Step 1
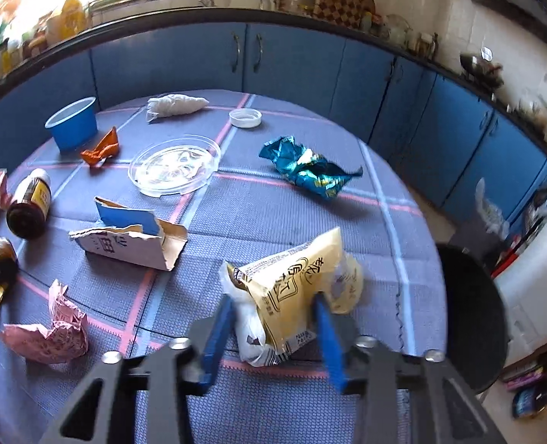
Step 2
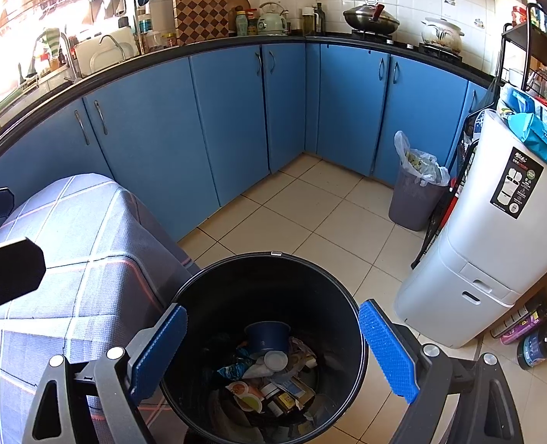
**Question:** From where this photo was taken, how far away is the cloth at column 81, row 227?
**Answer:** 23.4 cm.

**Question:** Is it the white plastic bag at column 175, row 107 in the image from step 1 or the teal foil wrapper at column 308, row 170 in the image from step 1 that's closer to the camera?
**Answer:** The teal foil wrapper.

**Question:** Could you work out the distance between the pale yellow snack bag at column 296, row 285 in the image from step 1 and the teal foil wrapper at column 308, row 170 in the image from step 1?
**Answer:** 11.2 cm.

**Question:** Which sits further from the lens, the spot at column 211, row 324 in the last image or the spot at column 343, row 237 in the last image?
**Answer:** The spot at column 343, row 237 in the last image.

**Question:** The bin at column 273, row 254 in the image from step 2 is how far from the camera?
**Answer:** 27.8 cm.

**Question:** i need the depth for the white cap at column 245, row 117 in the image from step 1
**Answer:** 28.7 cm.

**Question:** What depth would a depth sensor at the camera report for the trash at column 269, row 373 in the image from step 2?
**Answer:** 34.1 cm.

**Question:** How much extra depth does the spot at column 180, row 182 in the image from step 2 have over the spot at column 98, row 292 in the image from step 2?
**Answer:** 69.6 cm.

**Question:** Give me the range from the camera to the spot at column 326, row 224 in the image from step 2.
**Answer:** 107.2 cm.

